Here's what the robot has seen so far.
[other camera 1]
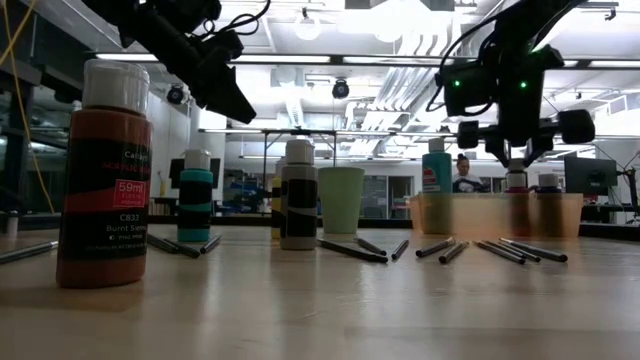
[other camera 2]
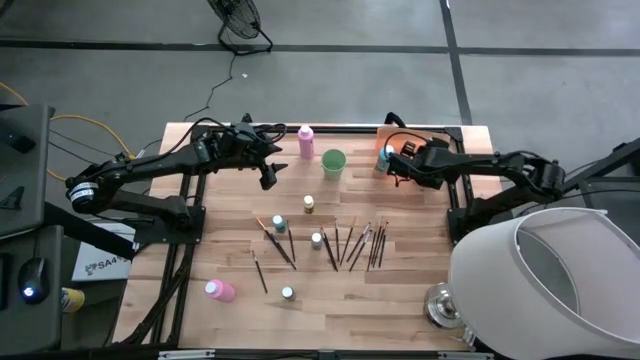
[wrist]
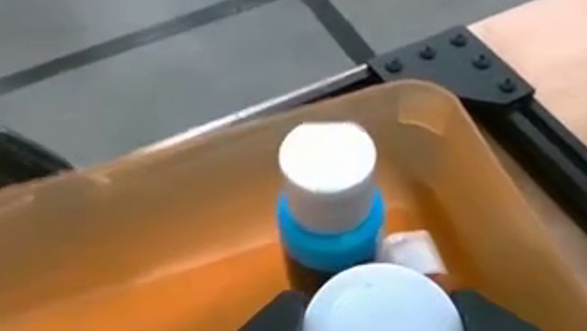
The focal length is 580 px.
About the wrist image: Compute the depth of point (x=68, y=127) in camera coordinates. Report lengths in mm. 1558 mm
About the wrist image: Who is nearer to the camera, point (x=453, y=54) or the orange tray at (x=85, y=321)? the orange tray at (x=85, y=321)
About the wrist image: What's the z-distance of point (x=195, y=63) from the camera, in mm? 1694 mm
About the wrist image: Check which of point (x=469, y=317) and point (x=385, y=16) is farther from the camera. point (x=385, y=16)
